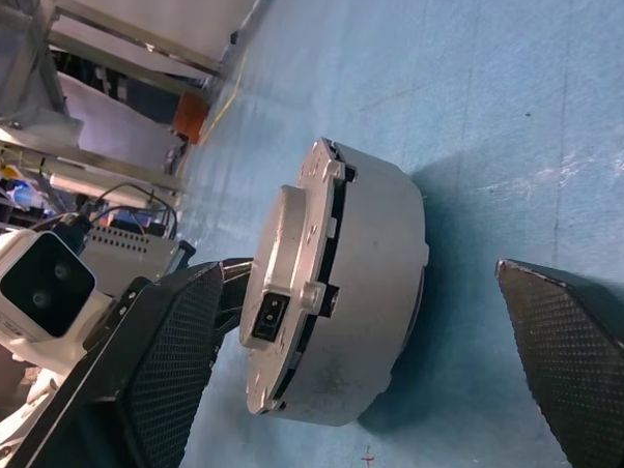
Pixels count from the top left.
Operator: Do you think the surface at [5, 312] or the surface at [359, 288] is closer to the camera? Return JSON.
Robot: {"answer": "surface at [359, 288]"}
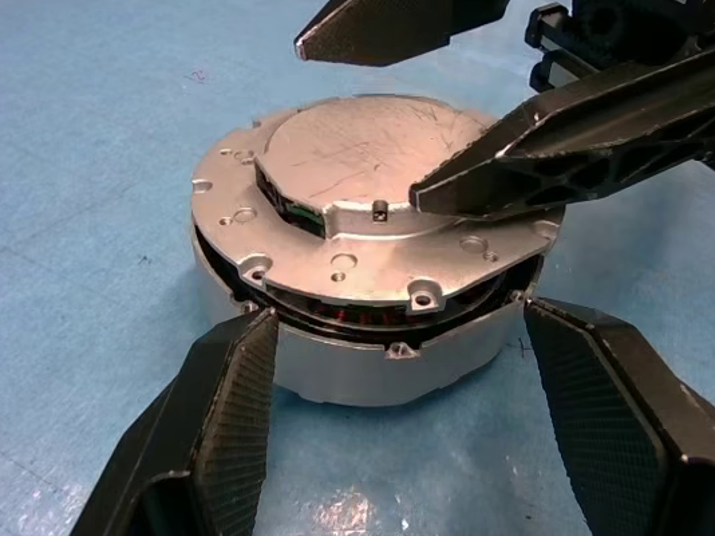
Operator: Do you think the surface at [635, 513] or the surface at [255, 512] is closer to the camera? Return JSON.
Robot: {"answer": "surface at [635, 513]"}
